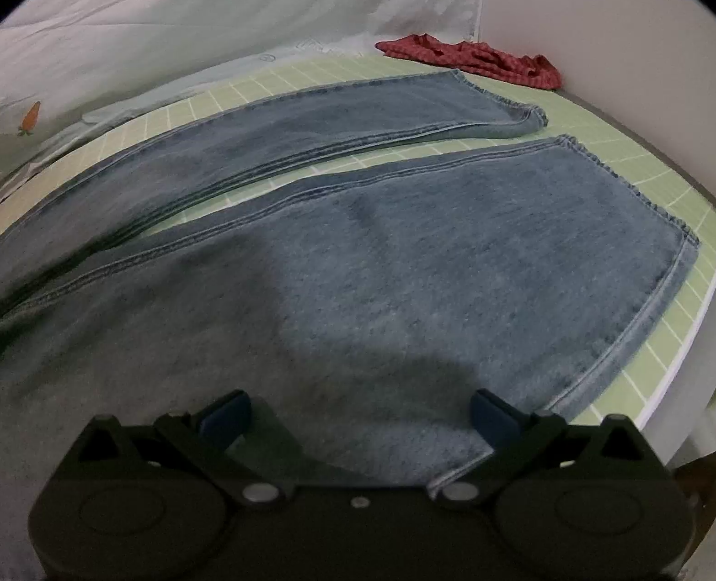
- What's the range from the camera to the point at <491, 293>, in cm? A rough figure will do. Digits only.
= 18
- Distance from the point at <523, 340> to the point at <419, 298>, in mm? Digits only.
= 61
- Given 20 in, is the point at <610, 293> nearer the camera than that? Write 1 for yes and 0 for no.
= 1
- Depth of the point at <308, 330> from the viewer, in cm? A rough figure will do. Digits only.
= 17
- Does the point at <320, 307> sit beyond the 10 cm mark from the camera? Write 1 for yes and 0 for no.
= 1
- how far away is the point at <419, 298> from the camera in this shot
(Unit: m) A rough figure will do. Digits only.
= 0.18
